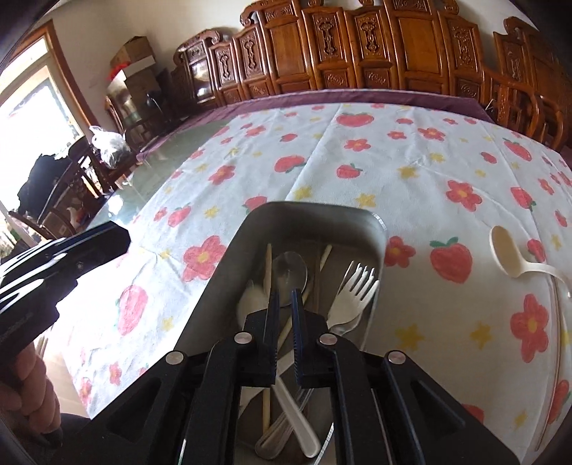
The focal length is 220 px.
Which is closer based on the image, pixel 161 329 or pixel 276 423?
pixel 276 423

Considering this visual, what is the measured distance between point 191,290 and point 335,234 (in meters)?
0.169

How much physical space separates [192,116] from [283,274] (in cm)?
172.4

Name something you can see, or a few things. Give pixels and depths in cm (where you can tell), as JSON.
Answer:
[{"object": "metal spoon", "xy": [290, 267], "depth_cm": 19.7}, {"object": "metal tray", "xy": [374, 229], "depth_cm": 16.2}, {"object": "cream ladle", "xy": [508, 256]}, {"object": "floral tablecloth", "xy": [411, 150], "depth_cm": 28.0}]

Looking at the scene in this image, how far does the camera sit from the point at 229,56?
1.012 metres

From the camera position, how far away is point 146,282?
0.263m

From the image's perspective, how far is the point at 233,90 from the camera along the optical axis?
1.178 meters

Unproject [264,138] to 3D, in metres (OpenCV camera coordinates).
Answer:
(-0.042, -0.217, 0.427)

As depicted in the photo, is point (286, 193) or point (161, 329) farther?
point (286, 193)

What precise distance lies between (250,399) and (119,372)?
0.621ft

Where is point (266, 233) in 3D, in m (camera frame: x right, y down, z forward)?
(-0.018, -0.008, 0.214)

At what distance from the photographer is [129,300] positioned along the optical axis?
0.252 metres

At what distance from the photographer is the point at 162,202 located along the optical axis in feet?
1.271

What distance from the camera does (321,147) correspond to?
340 millimetres

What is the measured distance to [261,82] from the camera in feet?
3.517

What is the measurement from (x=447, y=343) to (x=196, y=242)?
303 millimetres

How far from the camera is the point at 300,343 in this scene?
7.8 centimetres

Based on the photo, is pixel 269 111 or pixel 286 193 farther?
pixel 269 111
